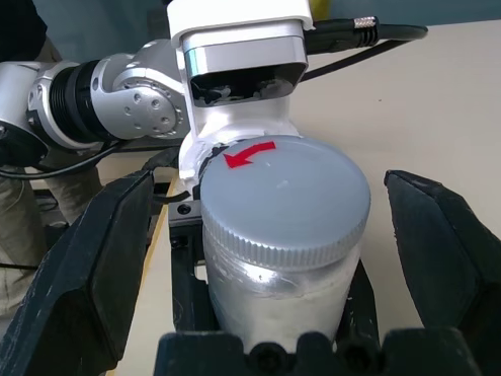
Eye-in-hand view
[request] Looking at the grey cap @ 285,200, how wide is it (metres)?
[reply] 0.047 m
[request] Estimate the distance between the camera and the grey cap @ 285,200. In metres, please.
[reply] 0.112 m
